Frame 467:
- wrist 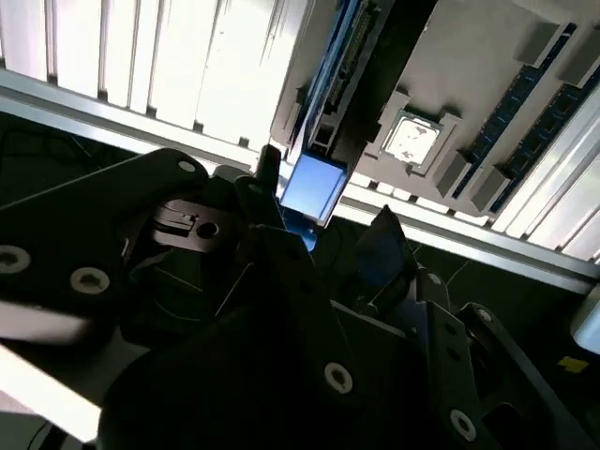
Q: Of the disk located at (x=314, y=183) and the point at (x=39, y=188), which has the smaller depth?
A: the disk located at (x=314, y=183)
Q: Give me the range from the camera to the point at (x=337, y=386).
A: 63 millimeters
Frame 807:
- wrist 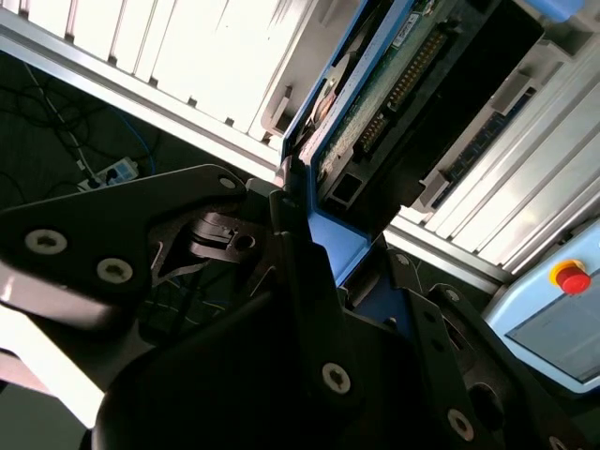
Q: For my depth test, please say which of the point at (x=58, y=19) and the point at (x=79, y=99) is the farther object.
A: the point at (x=79, y=99)
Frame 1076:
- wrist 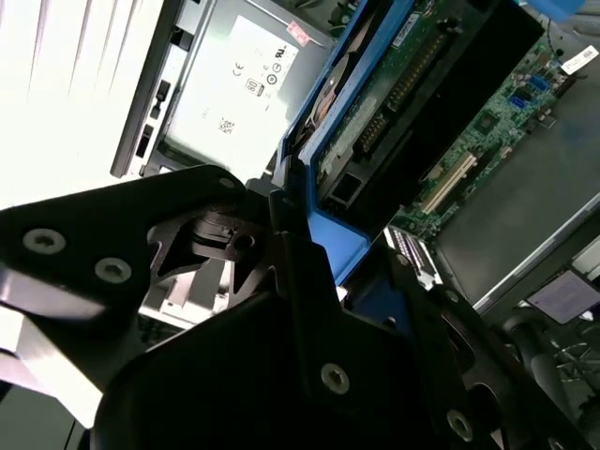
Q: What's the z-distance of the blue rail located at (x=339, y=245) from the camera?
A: 130 millimeters
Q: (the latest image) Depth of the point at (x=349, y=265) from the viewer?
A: 134 millimeters
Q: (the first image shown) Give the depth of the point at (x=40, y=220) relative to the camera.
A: 68 millimeters
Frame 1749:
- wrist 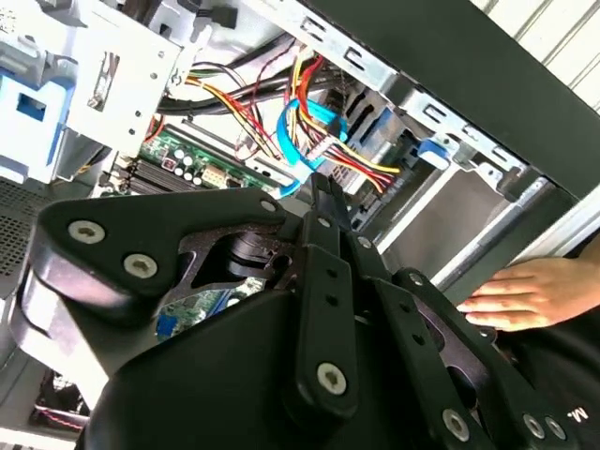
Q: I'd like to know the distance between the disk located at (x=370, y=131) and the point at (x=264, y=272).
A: 156 millimeters
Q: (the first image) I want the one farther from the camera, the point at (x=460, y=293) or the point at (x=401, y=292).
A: the point at (x=460, y=293)
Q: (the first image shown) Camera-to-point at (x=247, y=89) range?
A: 293 millimeters
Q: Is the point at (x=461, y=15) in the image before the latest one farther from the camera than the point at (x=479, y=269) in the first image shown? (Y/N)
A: N
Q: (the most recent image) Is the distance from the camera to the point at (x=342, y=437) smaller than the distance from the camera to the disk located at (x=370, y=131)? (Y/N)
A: Y
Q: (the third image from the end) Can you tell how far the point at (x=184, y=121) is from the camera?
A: 376 millimeters
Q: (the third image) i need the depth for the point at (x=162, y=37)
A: 225 millimeters
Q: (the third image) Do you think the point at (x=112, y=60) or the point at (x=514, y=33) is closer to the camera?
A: the point at (x=514, y=33)
